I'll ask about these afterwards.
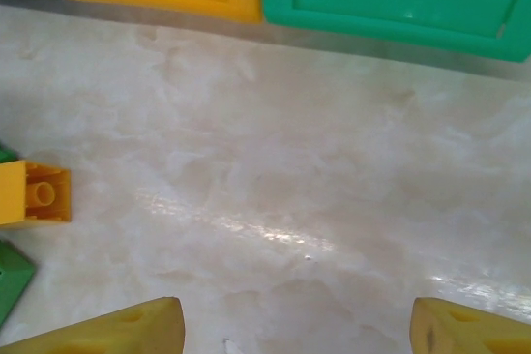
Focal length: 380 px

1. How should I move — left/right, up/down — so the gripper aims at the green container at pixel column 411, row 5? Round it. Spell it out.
two inches to the right, three inches up
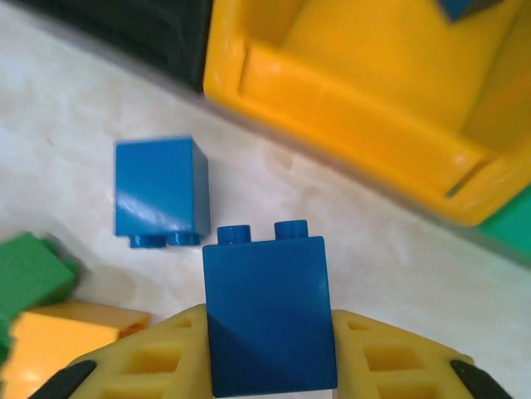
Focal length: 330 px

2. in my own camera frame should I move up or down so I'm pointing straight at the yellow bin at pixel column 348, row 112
up
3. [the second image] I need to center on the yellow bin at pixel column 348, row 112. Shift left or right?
right
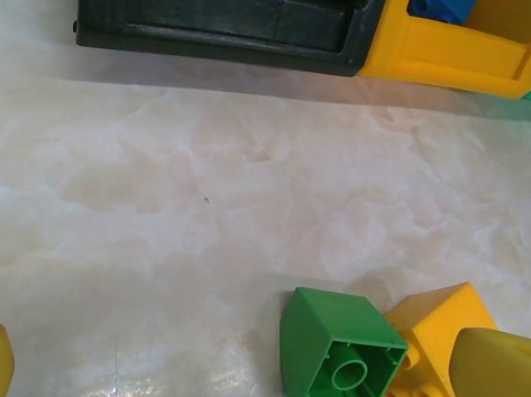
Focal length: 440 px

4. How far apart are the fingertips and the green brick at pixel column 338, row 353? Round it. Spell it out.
three inches
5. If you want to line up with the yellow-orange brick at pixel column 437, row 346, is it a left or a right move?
right
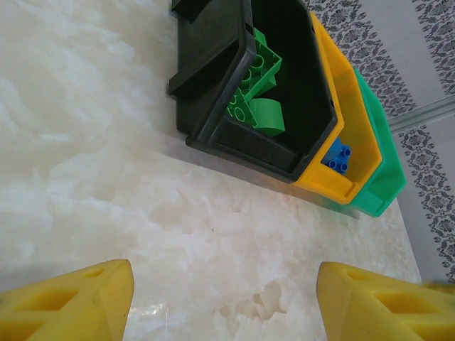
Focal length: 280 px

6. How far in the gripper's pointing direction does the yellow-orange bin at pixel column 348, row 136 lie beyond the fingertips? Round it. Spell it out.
ten inches
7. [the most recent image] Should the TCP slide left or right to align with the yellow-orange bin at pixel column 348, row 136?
right
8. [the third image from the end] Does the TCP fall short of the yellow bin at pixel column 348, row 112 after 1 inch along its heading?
yes
